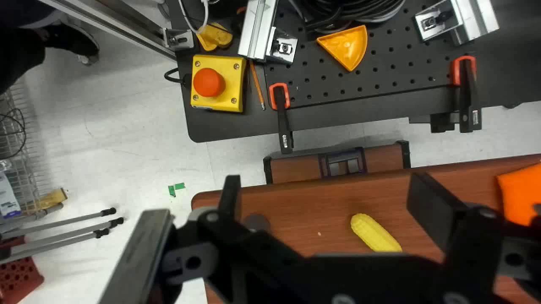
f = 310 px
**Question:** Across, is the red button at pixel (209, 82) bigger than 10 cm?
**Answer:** no

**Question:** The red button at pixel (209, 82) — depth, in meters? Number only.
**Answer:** 0.430

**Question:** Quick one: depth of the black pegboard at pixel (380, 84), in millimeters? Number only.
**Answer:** 467

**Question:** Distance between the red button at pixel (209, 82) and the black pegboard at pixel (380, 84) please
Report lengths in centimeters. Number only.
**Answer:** 25.3

